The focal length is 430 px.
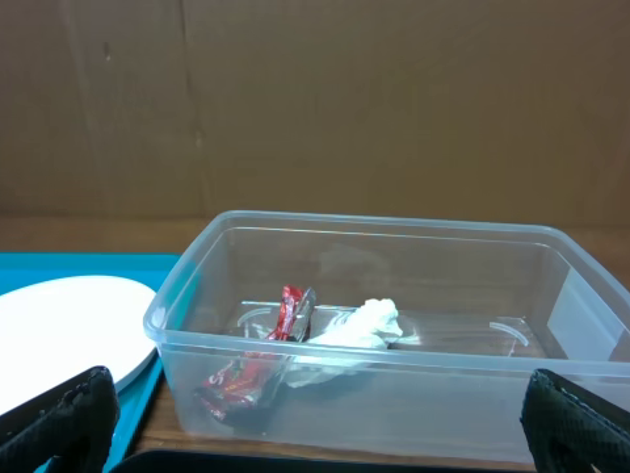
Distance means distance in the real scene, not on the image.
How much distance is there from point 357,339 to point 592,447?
0.939 ft

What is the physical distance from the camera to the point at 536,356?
0.374 meters

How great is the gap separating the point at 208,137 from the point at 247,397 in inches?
16.24

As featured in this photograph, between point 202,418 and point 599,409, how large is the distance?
0.891 ft

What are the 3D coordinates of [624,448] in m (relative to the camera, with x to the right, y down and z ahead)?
(0.047, 0.033, 0.064)

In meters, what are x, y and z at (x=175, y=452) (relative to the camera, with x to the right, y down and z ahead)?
(-0.077, 0.120, 0.236)

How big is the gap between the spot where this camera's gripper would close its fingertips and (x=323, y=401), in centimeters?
18.9

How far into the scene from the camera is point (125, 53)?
543 millimetres

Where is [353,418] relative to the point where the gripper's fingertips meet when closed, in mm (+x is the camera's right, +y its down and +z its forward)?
(25, 84, 181)

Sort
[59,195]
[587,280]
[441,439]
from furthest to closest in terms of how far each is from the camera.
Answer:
1. [59,195]
2. [587,280]
3. [441,439]

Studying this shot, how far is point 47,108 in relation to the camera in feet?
1.887

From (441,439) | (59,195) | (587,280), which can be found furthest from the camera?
(59,195)

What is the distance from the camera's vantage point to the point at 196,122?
0.583 metres

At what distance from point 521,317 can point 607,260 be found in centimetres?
21.2

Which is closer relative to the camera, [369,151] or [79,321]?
[79,321]

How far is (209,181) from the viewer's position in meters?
0.622

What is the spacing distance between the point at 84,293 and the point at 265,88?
13.06 inches

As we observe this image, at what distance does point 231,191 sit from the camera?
62.8 cm

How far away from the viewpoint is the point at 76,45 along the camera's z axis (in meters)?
0.539

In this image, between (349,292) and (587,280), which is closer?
(587,280)

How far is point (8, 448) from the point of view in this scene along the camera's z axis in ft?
0.209

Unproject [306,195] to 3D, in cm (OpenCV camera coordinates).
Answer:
(-1.2, -6.1, 63.0)

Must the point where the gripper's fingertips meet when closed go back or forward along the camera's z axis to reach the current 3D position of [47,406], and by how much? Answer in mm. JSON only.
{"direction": "back", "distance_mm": 21}

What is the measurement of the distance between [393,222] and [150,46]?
1.273 feet

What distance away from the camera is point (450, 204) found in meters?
0.636

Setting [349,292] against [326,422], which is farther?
[349,292]

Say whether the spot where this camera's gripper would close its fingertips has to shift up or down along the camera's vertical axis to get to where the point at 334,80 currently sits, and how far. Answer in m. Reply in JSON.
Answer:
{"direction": "up", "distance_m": 0.239}
